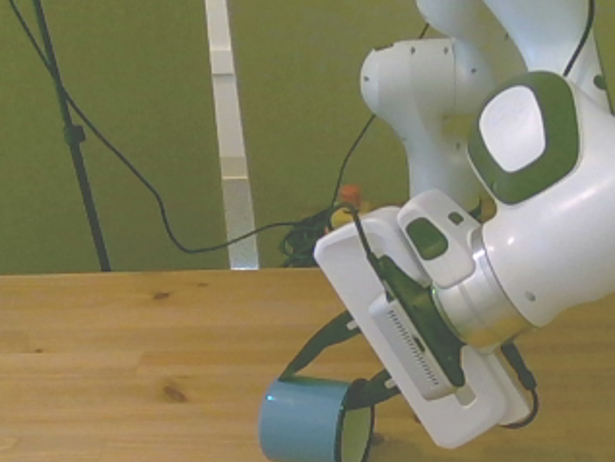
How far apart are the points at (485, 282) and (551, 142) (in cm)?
10.2
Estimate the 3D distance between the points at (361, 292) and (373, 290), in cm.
1.0
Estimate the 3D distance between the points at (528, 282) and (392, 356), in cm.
13.0
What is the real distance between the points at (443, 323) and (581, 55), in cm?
28.2
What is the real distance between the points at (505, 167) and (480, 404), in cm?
18.0
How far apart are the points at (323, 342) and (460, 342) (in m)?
0.118
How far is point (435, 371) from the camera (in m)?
0.591
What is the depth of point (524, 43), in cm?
68.3
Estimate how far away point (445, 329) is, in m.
0.563
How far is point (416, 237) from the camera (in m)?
0.546
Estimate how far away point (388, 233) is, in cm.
55.9
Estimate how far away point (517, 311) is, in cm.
53.0
